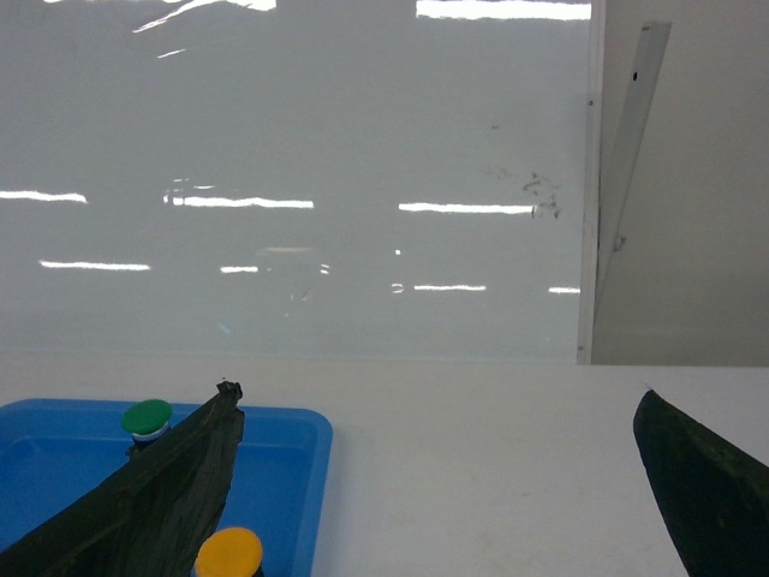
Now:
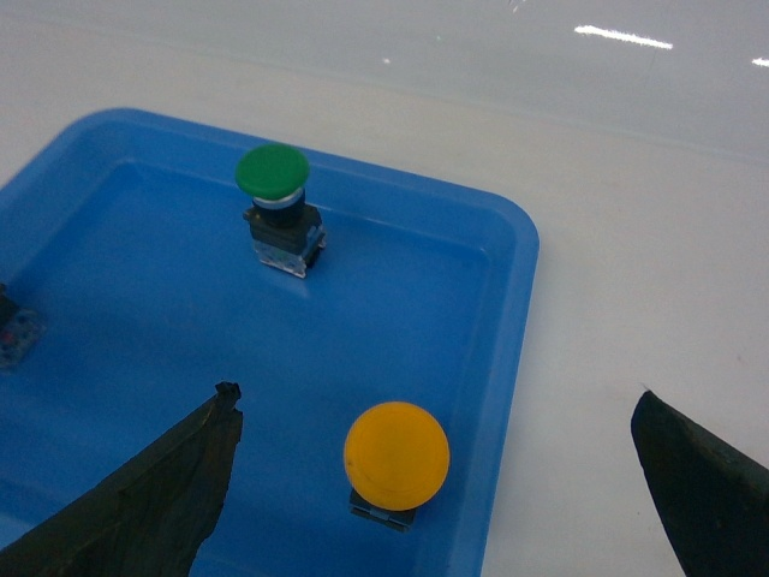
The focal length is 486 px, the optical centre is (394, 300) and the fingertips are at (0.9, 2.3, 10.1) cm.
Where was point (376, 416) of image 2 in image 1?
[217, 537]
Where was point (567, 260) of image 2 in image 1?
[360, 442]
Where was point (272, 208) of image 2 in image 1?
[147, 440]
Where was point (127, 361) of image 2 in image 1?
out of view
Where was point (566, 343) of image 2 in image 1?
[362, 495]
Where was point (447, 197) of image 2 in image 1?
[271, 416]
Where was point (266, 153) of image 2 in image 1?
[142, 405]
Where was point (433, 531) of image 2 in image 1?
out of view
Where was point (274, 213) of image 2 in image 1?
[148, 443]
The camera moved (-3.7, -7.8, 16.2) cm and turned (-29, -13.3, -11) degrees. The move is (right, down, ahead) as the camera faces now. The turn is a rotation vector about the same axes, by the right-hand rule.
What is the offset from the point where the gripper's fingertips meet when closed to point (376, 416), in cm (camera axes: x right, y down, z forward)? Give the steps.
Match in image 1: (217, 537)
Lens distortion: small
Without the rotation = (217, 537) rotated by (29, 13.3, 11) degrees = (334, 248)
Parallax in y = 248 - 416 = -168 px
Pixels from centre = 248 - 300 = -52 px
Depth = (focal length · move down - pixels from centre · move ahead) / parallax = (486 · (-7.8) - (-52) · 16.2) / (-168) = (-3790.8 - (-842.4)) / (-168) = -2948.4 / (-168) = 17.6 cm
Right of the camera = (x - centre x) · depth / focal length = (376 - 394) · 17.6 / 486 = -0.7 cm
Down from the camera = (y - centre y) · depth / focal length = (416 - 300) · 17.6 / 486 = 4.2 cm
From the fingertips = (right, down, depth) - fingertips = (-0.7, 4.2, 17.6) - (0.9, 2.3, 10.1) = (-1.6, 1.9, 7.5) cm
Would the fingertips close on that exact spot? no
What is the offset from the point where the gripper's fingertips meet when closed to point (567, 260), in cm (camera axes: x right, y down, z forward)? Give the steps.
Match in image 1: (360, 442)
Lens distortion: small
Without the rotation = (360, 442) rotated by (29, 13.3, 11) degrees = (473, 193)
Parallax in x = 473 - 567 = -94 px
Pixels from centre = 473 - 394 = 79 px
Depth = (focal length · move right - pixels from centre · move ahead) / parallax = (486 · (-3.7) - 79 · 16.2) / (-94) = (-1798.2 - 1279.8) / (-94) = -3078 / (-94) = 32.7 cm
Right of the camera = (x - centre x) · depth / focal length = (567 - 394) · 32.7 / 486 = 11.6 cm
Down from the camera = (y - centre y) · depth / focal length = (260 - 300) · 32.7 / 486 = -2.7 cm
From the fingertips = (right, down, depth) - fingertips = (11.6, -2.7, 32.7) - (0.9, 2.3, 10.1) = (10.7, -5.0, 22.6) cm
Would the fingertips close on that exact spot? no
